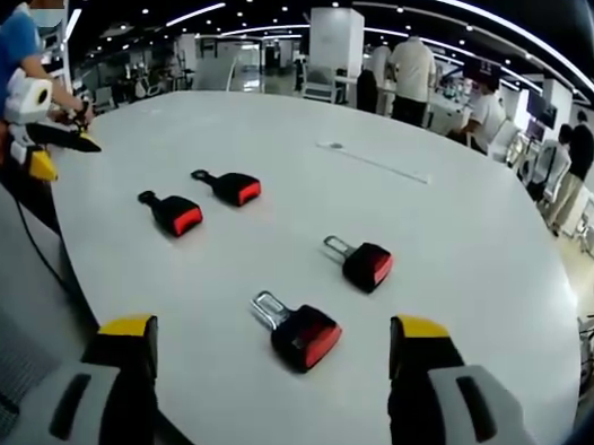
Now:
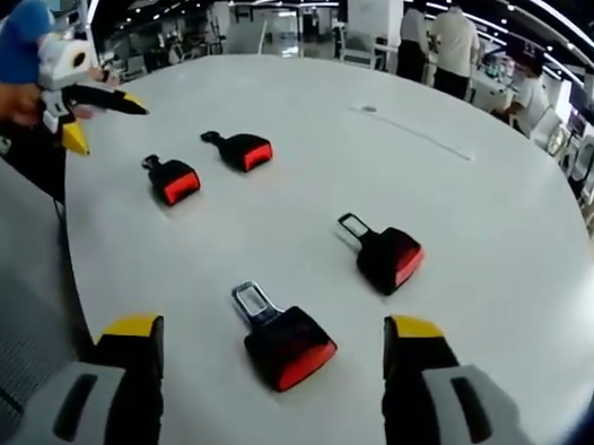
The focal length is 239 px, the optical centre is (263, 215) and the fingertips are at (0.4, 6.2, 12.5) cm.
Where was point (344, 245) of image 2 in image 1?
[330, 260]
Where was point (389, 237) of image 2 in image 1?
[365, 250]
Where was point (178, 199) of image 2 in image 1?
[184, 231]
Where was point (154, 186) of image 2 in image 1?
[158, 220]
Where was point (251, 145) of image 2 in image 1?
[242, 183]
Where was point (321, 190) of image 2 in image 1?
[304, 218]
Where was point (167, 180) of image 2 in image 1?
[174, 214]
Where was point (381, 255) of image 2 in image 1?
[361, 263]
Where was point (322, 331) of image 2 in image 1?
[329, 317]
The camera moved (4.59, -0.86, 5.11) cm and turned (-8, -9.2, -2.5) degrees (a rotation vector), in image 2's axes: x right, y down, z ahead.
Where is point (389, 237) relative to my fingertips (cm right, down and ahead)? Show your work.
In image 1: (365, 250)
Lens distortion: too large to triangulate
Depth: about 18.6 cm
Right of the camera: about 10.9 cm
Down from the camera: about 2.0 cm
From the fingertips = (right, down, depth) - fingertips = (10.9, 2.0, 18.6) - (0.4, 6.2, 12.5) = (10.5, -4.2, 6.1) cm
Is that point where the fingertips would close? no
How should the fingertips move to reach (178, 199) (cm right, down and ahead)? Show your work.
In image 1: (184, 231)
Lens distortion: small
With the camera's turn undone = (184, 231) rotated by (8, 9.2, 2.5) degrees = (225, 195)
Shift in x = 225 - 178 = 47 px
Pixels from centre = 225 - 263 = -38 px
Depth = (focal length * move right - pixels from centre * move ahead) / shift = (239 * 4.59 - (-38) * 5.11) / 47 = (1097.01 - (-194.18)) / 47 = 1291.19 / 47 = 27.5 cm
Right of the camera: about -10.1 cm
Down from the camera: about -1.9 cm
From the fingertips = (right, down, depth) - fingertips = (-10.1, -1.9, 27.5) - (0.4, 6.2, 12.5) = (-10.5, -8.1, 15.0) cm
Is that point where the fingertips would close? no
